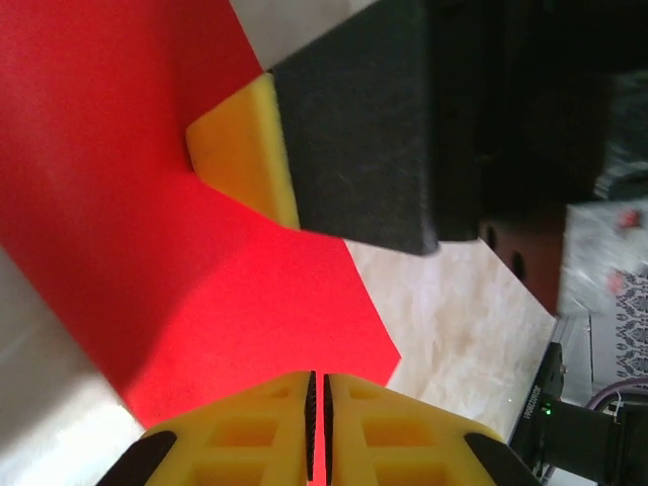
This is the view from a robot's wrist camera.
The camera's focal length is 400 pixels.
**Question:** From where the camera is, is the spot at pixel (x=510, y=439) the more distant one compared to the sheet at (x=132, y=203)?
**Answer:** Yes.

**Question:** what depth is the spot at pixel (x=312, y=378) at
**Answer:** 3.4 in.

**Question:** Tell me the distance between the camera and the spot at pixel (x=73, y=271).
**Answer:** 3.7 in.

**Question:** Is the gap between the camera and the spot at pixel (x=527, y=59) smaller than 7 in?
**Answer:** Yes.

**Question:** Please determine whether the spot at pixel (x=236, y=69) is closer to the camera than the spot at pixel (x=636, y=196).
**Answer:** No.

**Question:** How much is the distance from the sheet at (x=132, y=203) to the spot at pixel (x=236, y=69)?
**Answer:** 2.1 in.

